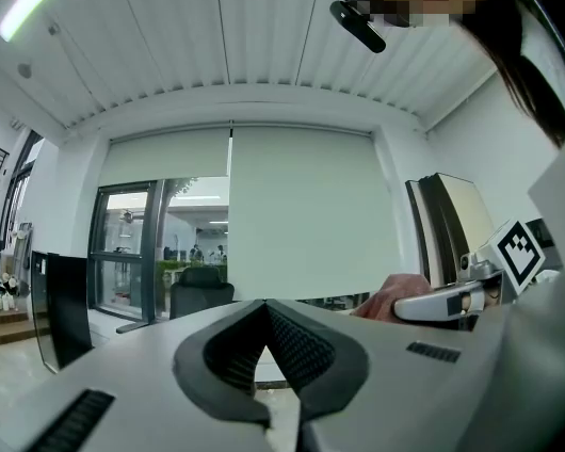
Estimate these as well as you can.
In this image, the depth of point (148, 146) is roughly 1.4 m.
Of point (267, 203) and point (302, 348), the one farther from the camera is point (267, 203).
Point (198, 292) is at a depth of 1.1 m.
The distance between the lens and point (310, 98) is 1.5 m.
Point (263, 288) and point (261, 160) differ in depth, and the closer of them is point (263, 288).
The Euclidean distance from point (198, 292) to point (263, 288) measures 0.5 m.
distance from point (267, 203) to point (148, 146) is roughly 1.6 m
